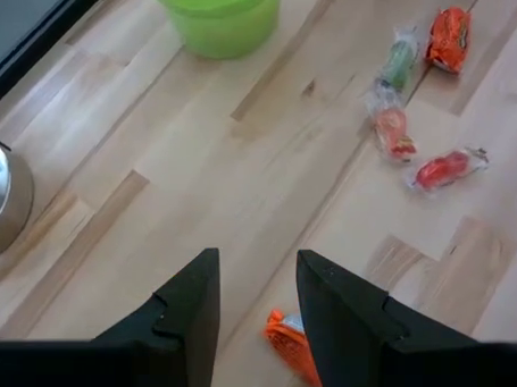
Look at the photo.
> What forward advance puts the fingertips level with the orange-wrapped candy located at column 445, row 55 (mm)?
256 millimetres
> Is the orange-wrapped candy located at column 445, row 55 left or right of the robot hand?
right
